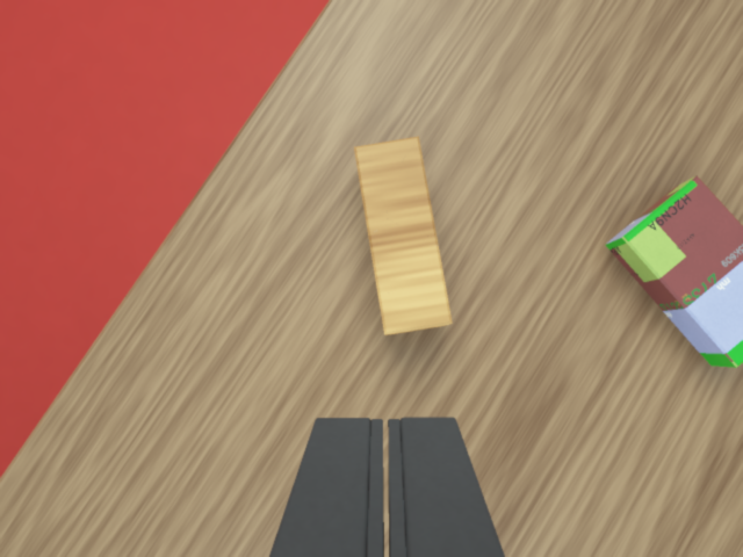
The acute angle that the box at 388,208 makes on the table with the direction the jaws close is 81°.
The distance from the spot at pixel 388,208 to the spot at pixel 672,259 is 4.0 inches.
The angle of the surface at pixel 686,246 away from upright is 90°.
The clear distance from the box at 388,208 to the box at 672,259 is 2.6 inches.
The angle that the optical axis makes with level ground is 83°.
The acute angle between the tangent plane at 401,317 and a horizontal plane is 0°.
